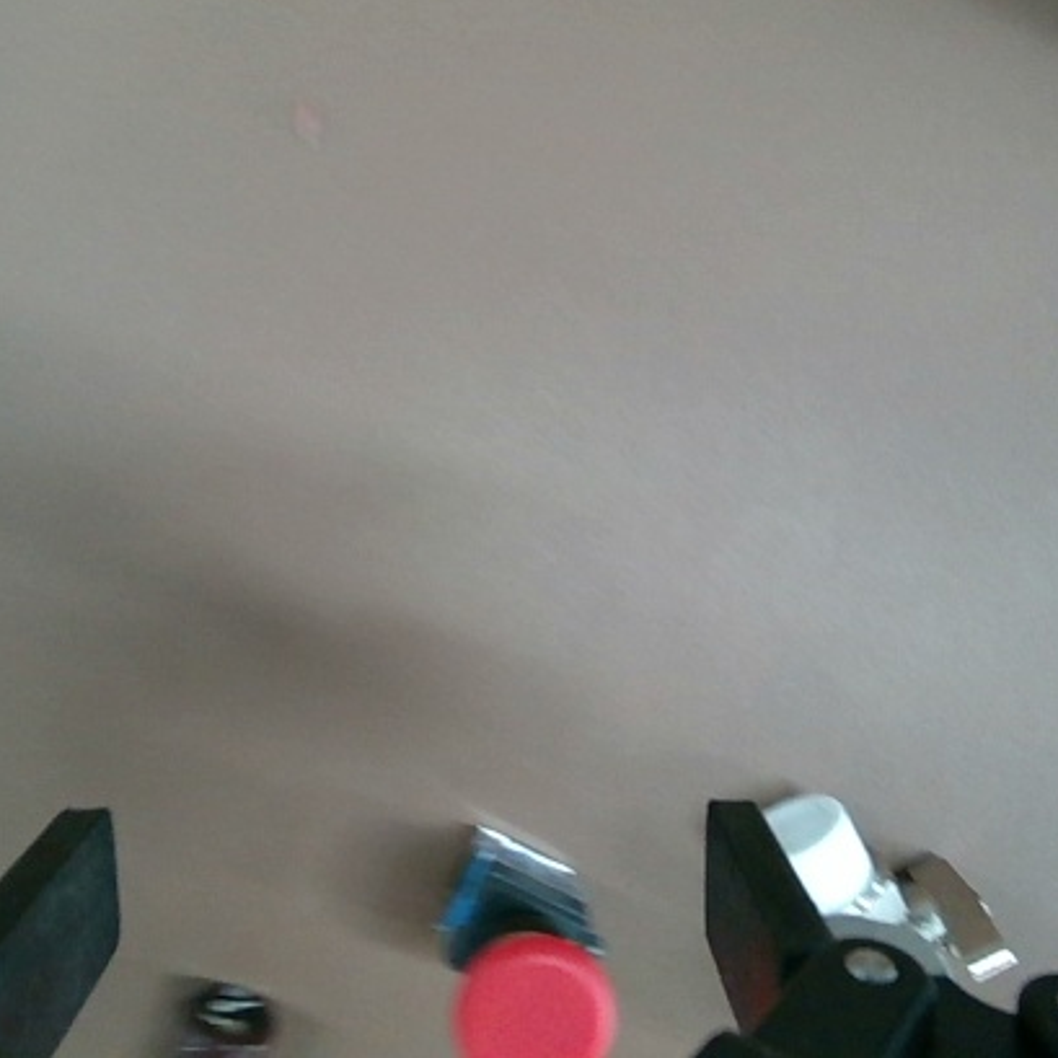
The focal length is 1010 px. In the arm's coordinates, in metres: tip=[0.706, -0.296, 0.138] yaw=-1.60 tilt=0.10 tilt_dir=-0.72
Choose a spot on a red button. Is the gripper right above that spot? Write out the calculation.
Red button: pixel (536, 999)
Going straight down, the gripper lands at: (416, 640)
Error right in the image: about 0.028 m
Error up in the image: about -0.077 m
Image right, in the arm's axes = (cos(yaw), sin(yaw)) = (cos(-1.60), sin(-1.60)) = (-0.029, -1.000)
Image up, in the arm's axes = (-sin(yaw), cos(yaw)) = (1.000, -0.029)
Move = error right * image right + error up * image up = 0.028 * (-0.029, -1.000) + (-0.077) * (1.000, -0.029) = (-0.078, -0.026) m
Goal = tip + move = (0.706, -0.296) + (-0.078, -0.026) = (0.628, -0.322) m
Length of the move = sqrt((-0.078)^2 + (-0.026)^2) = 0.082 m
Lined up (within 0.02 m)? 0.082 >= 0.02, so no
